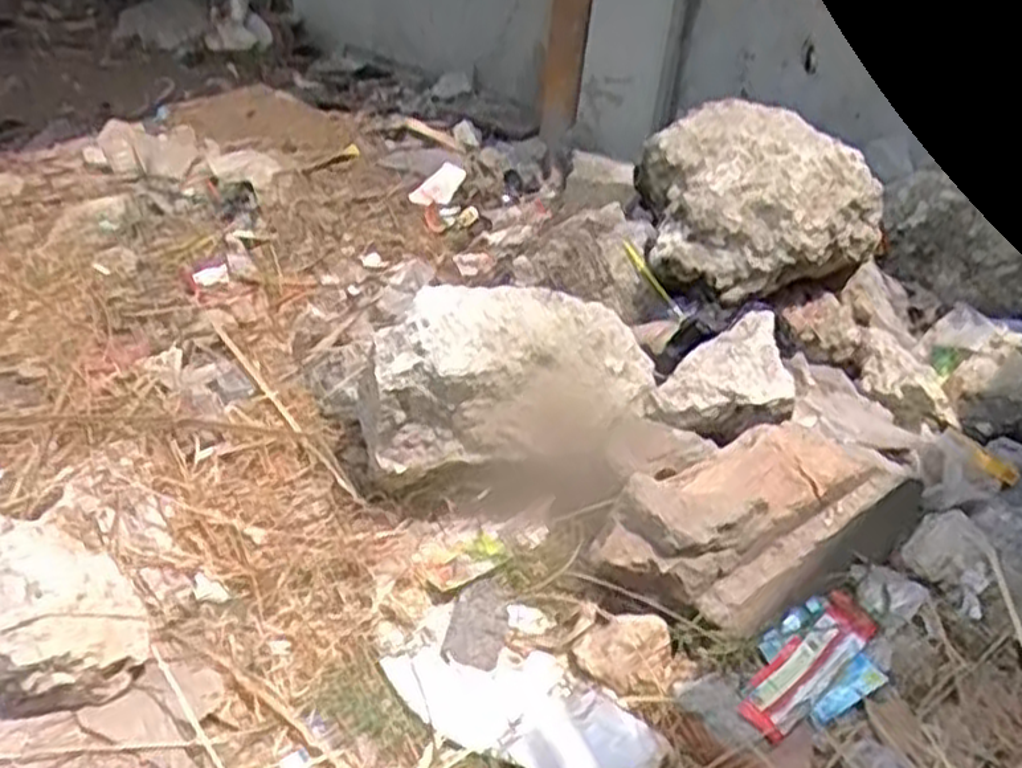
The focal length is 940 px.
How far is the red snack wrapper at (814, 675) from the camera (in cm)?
94.3
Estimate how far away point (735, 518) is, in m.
0.948
